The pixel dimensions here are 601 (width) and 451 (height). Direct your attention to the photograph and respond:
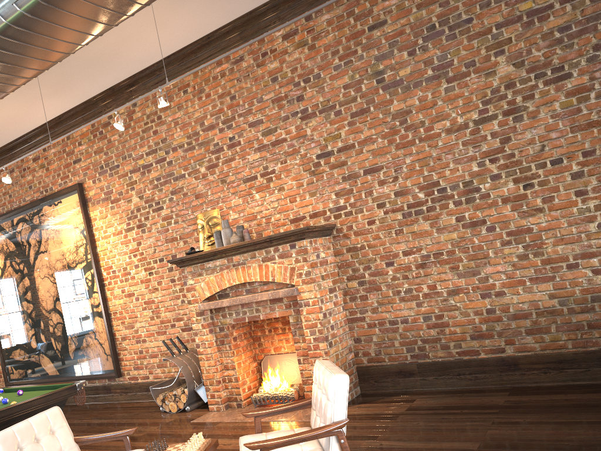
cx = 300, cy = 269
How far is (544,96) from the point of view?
453 cm

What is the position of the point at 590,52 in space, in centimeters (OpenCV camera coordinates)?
(241, -180, 432)

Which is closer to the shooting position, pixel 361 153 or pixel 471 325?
pixel 471 325

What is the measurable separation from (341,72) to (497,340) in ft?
10.4

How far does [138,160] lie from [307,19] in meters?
3.05

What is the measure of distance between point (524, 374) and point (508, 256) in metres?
1.12

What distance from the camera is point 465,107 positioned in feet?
16.0

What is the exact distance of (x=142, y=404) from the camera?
755cm

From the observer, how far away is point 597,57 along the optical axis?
4.30 meters

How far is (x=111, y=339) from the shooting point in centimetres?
787

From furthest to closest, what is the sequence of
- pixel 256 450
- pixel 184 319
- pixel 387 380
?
pixel 184 319 > pixel 387 380 > pixel 256 450

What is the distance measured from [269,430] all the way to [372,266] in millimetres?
1986

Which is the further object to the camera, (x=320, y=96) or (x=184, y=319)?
(x=184, y=319)

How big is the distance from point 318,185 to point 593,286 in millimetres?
2880

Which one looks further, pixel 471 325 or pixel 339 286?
pixel 339 286

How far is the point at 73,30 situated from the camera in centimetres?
405

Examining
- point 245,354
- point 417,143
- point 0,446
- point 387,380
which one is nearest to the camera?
point 0,446

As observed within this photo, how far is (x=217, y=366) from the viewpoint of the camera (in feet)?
20.3

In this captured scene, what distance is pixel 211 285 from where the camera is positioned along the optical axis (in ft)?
19.9

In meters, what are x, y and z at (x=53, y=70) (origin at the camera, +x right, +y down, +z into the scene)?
(-2.97, -2.39, 6.24)

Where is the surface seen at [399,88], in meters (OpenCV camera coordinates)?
(0.99, -1.80, 5.19)

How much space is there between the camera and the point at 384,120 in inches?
209

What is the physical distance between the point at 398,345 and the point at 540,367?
1384 millimetres
